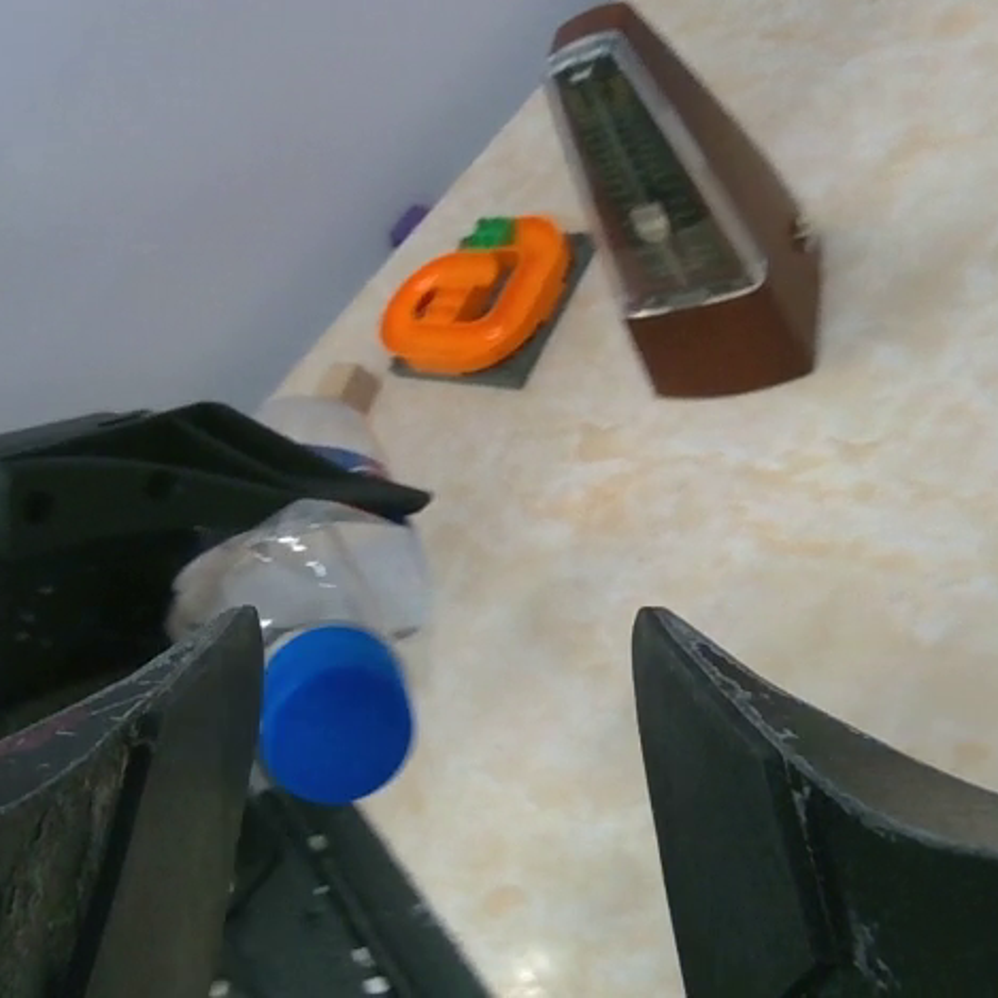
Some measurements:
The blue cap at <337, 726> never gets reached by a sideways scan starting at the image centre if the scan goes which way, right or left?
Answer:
right
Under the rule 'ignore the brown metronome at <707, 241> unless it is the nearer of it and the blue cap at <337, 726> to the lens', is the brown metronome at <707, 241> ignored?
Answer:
yes
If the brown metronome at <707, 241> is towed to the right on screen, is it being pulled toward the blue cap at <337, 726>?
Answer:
no
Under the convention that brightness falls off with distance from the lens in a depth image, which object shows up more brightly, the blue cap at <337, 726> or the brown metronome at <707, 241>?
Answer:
the blue cap
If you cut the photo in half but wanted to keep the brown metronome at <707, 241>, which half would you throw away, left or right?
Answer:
left
